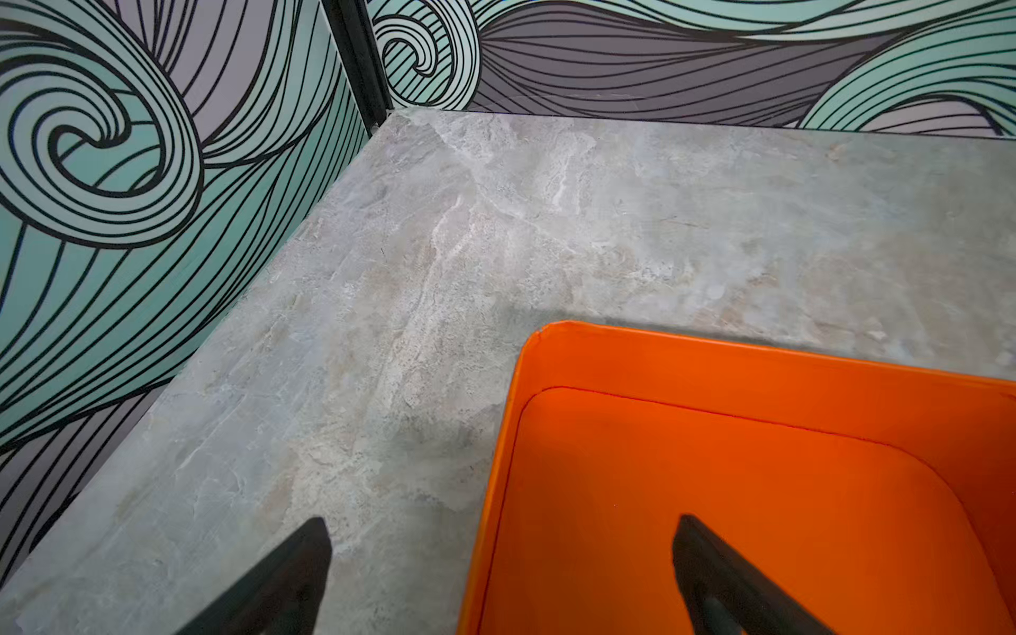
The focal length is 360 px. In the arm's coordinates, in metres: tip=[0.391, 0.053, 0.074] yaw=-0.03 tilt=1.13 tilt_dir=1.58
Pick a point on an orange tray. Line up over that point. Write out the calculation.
Orange tray: at (844, 466)
Where the gripper would land: (510, 564)
Gap right in the image: about 0.146 m
Gap up in the image: about 0.031 m
Image right, in the arm's axes = (cos(yaw), sin(yaw)) = (cos(-0.03), sin(-0.03)) = (1.000, -0.030)
Image up, in the arm's axes = (-sin(yaw), cos(yaw)) = (0.030, 1.000)
Move = gap right * image right + gap up * image up = 0.146 * (1.000, -0.030) + 0.031 * (0.030, 1.000) = (0.147, 0.027) m
Goal = tip + move = (0.391, 0.053) + (0.147, 0.027) = (0.538, 0.080) m
Length of the move = sqrt(0.147^2 + 0.027^2) = 0.149 m
Lined up before the move (within 0.02 m)? 0.149 >= 0.02, so no
